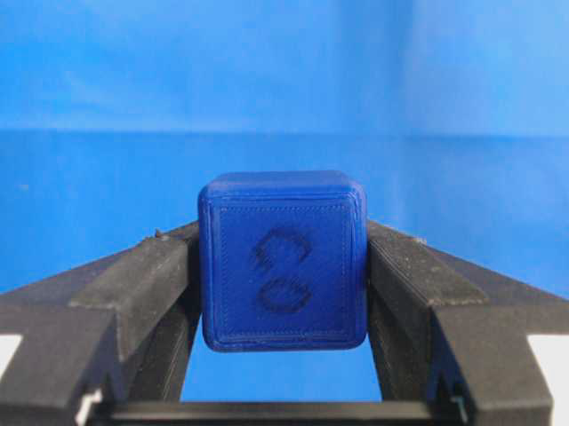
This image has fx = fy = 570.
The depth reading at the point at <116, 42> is 370 millimetres.
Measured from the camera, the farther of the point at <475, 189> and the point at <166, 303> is the point at <475, 189>.
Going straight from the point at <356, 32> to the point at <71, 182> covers 213 millimetres.
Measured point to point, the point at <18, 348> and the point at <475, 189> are 348 millimetres apart.
